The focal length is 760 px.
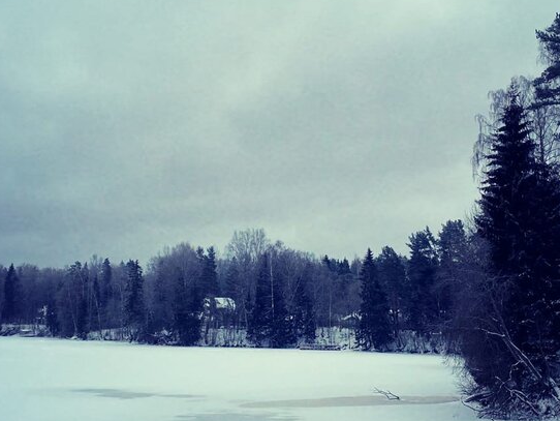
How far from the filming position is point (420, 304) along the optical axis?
62.3 m

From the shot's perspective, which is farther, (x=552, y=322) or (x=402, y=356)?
(x=402, y=356)

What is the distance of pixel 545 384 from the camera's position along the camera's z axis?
1835 cm

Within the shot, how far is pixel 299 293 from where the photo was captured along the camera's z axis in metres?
77.9

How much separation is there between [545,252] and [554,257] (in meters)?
0.34

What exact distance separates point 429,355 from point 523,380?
39.3 metres

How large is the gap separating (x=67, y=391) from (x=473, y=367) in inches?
518

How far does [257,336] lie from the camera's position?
74.3 m

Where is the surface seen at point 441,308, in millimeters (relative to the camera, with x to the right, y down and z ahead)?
(11442, 6888, 53240)

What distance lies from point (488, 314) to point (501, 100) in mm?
9669

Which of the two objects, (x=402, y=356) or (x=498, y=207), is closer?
(x=498, y=207)

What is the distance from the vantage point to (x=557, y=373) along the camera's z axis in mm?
19601

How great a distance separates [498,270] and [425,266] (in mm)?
44201

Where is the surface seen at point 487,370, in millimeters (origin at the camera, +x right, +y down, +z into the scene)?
(5389, 4141, 19600)

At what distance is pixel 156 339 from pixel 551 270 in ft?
215

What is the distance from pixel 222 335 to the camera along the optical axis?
80610 mm

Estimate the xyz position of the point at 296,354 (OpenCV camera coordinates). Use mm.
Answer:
(1261, 10518, 56148)

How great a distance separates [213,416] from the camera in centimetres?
1854

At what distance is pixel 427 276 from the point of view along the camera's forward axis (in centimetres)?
6105

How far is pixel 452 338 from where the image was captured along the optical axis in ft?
75.3
